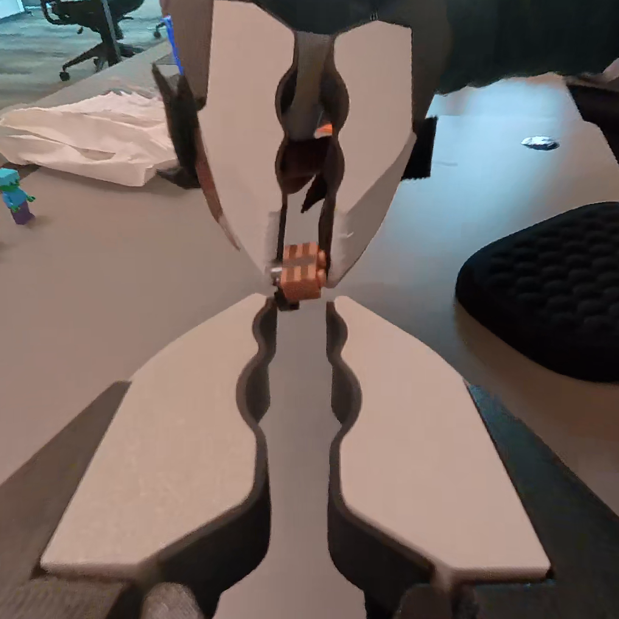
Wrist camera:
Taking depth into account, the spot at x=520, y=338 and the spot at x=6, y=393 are 29.0 cm apart.
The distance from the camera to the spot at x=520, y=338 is 27.8 cm.
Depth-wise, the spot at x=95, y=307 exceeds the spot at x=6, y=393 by 6.0 cm.
